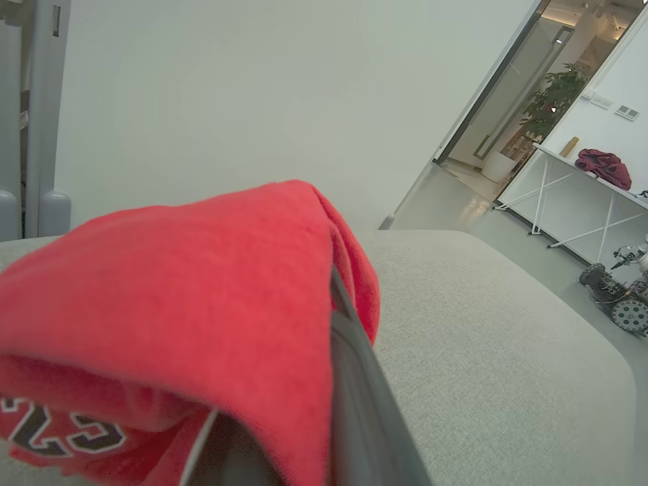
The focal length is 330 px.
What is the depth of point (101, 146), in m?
0.509
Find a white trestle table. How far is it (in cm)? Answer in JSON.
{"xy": [543, 192], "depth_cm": 314.9}
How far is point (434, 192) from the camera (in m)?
2.954
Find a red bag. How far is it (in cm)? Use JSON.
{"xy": [603, 167], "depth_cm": 272.9}
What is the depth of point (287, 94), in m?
0.617
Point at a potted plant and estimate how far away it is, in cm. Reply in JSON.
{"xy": [554, 101], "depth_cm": 346.0}
